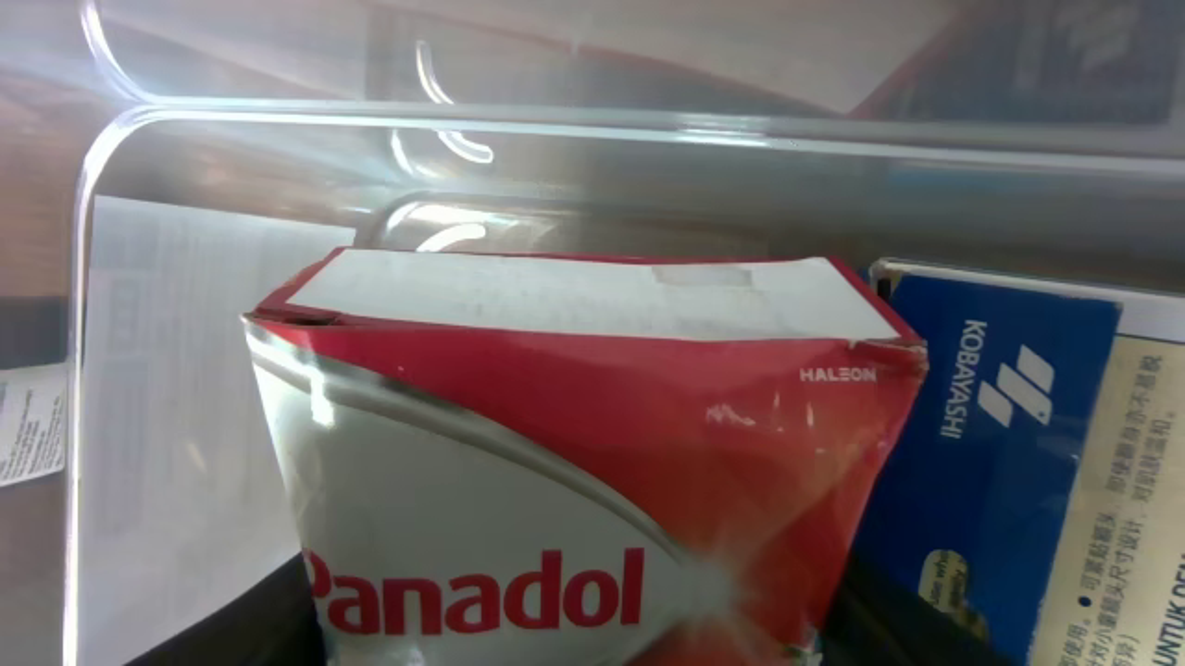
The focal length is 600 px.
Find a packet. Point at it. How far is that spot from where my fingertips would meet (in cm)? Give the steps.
Where the fingertips would meet: pixel (585, 551), depth: about 9.5 cm
Packet: pixel (586, 435), depth: about 5.9 cm
Ahead = object depth - fingertip depth = 5.9 - 9.5 = -3.6 cm
Right of the fingertips: about 0.0 cm
Down from the fingertips: about -2.5 cm
Distance = sqrt(ahead^2 + right^2 + down^2) = sqrt((-3.6)^2 + 0.0^2 + (-2.5)^2) = 4.4 cm
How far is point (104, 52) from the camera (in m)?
0.18
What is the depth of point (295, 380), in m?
0.06
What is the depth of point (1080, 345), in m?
0.08
